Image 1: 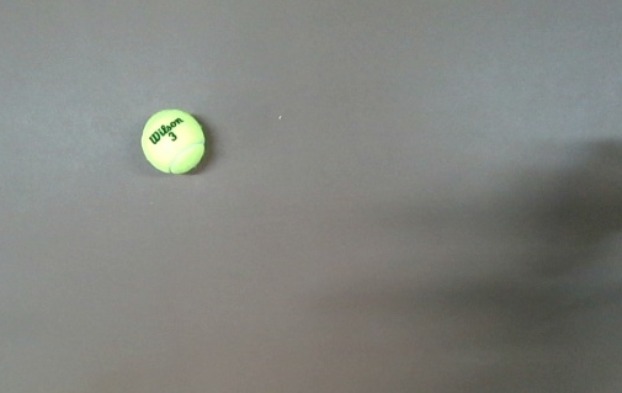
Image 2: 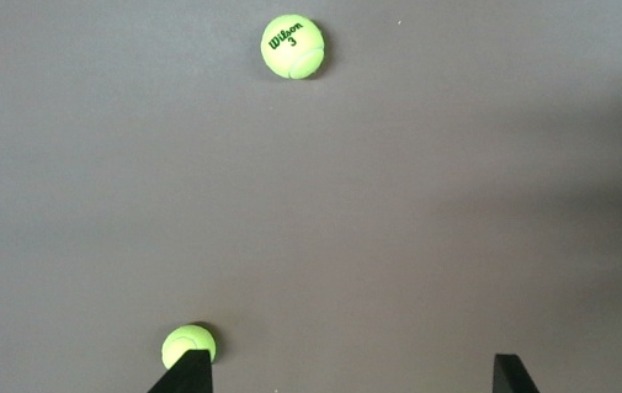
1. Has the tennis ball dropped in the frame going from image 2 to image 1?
yes
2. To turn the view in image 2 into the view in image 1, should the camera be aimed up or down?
up
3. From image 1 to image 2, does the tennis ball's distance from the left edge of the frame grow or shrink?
grow
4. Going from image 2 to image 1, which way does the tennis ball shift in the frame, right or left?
left
